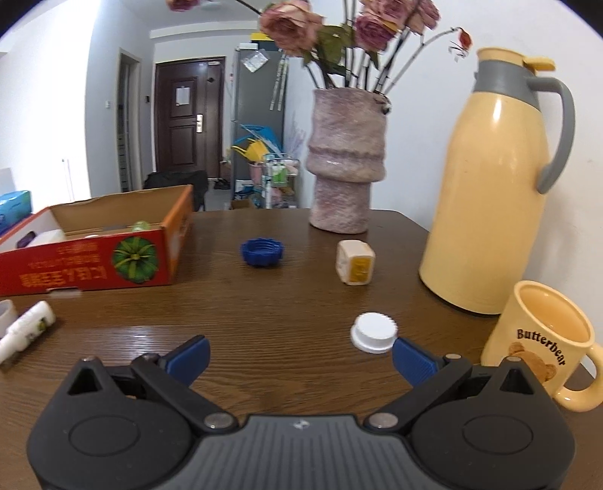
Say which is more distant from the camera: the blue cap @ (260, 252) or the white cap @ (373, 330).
It would be the blue cap.
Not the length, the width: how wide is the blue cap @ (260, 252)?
I'd say 0.053 m.
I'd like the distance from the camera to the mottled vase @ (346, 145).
I'd say 0.389 m.
